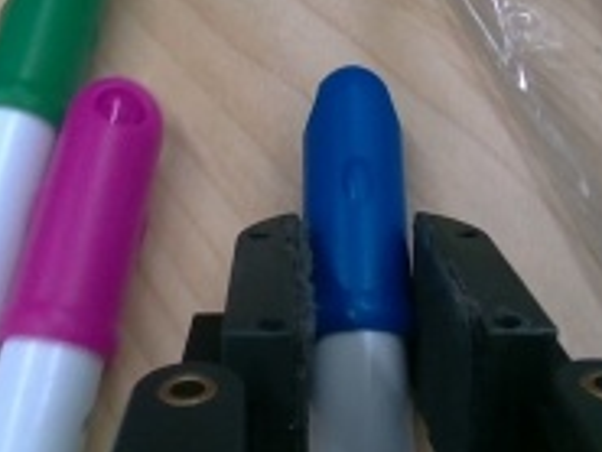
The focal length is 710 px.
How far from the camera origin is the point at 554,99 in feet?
0.431

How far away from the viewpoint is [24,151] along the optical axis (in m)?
0.111

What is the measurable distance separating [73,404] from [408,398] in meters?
0.045

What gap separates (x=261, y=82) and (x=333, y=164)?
0.144ft

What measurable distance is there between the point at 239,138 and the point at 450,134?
0.126 feet

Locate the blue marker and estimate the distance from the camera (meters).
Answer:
[356,203], 0.093 meters

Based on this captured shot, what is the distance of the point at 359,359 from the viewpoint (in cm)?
8.5

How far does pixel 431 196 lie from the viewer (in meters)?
0.123

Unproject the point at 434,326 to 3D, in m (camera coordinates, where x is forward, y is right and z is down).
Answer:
(0.081, 0.015, 0.012)

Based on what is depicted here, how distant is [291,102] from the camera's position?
132 mm

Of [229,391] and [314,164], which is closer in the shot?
[229,391]

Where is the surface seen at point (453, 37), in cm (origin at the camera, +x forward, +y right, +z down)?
(13.8, 3.0, -3.7)

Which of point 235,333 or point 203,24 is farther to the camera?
point 203,24

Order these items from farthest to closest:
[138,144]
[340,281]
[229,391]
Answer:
[138,144] > [340,281] > [229,391]

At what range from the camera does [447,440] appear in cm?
7.6

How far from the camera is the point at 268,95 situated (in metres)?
0.132

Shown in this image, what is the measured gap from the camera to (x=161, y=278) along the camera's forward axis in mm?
117

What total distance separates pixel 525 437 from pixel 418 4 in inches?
3.79
